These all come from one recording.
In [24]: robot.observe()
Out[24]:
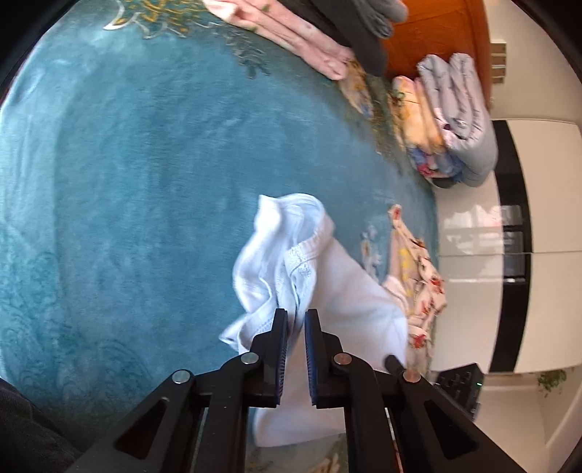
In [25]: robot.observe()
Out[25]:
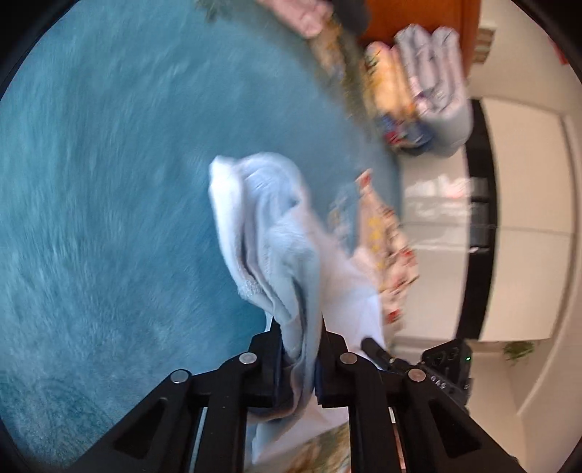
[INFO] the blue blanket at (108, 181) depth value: 7.6 cm
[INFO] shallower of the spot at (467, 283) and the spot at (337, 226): the spot at (337, 226)
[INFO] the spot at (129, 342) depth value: 8.7 cm
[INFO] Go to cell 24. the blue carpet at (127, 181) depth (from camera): 10.4 cm
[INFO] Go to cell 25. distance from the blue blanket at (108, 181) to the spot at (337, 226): 31.4 cm
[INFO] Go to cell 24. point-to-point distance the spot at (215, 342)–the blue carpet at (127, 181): 12.8 cm
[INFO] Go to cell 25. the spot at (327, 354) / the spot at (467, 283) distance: 199.4 cm
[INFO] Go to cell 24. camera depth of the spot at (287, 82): 22.4 cm
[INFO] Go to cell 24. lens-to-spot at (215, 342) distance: 15.0 cm
